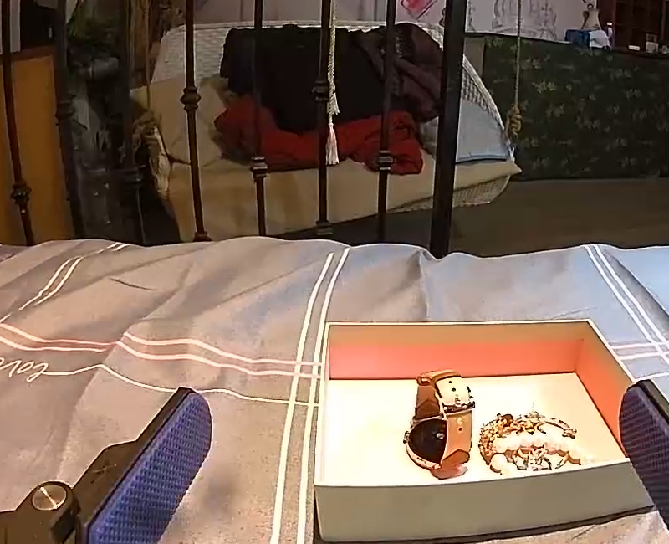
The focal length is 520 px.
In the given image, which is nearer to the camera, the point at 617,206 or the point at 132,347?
the point at 132,347

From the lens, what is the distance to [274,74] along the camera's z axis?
147.5 cm

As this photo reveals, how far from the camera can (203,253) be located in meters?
0.526

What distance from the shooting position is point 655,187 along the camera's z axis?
2.402m

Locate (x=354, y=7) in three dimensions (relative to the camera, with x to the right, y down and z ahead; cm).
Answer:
(6.3, -131.5, 233.1)

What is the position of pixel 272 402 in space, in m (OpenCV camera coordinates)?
(-0.045, 0.090, 0.349)

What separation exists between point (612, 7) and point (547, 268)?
9.275 ft

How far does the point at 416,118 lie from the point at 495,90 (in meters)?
0.909

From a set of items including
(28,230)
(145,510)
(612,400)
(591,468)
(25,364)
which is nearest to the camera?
(145,510)

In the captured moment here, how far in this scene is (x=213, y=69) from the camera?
63.88 inches

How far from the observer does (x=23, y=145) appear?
2.510 feet

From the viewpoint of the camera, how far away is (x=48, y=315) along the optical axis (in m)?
0.428

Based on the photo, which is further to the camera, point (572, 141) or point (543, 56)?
point (572, 141)

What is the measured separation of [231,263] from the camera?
51.3 cm

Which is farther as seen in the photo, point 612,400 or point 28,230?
point 28,230

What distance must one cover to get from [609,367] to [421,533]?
6.94 inches

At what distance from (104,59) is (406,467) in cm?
214.4

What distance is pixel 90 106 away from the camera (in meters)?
1.982

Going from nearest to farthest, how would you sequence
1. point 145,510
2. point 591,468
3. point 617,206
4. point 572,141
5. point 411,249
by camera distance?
point 145,510, point 591,468, point 411,249, point 617,206, point 572,141

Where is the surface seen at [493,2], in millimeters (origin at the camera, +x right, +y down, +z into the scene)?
(828, -1470, 2425)

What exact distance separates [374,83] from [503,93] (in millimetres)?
1018

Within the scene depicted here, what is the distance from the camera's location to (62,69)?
2.413 feet

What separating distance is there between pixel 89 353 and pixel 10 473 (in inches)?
5.21
